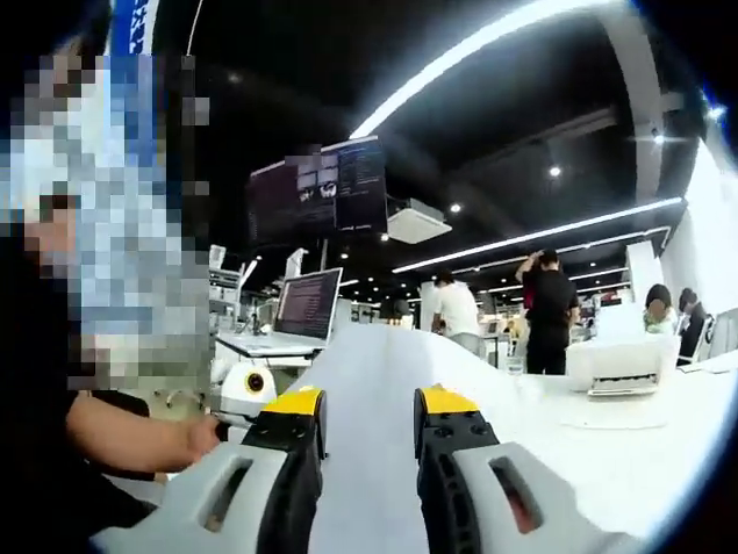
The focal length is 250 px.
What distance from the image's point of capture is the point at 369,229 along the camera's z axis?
75.8 centimetres

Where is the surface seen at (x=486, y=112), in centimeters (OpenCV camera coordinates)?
(116.6, -165.1, 182.9)

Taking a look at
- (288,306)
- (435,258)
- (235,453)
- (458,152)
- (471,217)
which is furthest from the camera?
(435,258)

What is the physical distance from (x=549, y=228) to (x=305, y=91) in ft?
12.88

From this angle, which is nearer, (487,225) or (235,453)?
(235,453)

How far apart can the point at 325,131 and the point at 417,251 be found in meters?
3.23

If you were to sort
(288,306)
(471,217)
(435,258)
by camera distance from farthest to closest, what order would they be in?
(435,258), (471,217), (288,306)

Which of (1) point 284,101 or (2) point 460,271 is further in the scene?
(2) point 460,271

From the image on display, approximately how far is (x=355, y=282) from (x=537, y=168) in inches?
171.59

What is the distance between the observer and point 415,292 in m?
5.54

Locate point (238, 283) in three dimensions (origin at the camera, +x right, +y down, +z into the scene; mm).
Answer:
(-2594, 132, 4410)

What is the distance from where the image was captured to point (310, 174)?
82.0 cm

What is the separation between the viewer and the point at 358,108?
2028mm

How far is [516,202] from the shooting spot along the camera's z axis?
306.1 centimetres

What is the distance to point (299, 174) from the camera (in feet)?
2.75

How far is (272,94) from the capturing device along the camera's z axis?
1.79m

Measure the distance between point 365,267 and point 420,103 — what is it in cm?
404.2

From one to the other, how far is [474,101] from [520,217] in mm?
2297

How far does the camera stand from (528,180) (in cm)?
257.3

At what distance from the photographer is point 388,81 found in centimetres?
170.3

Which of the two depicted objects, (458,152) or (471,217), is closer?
(458,152)

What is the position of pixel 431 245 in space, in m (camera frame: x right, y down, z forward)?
(1.231, -0.618, 4.689)

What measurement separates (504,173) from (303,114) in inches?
97.62
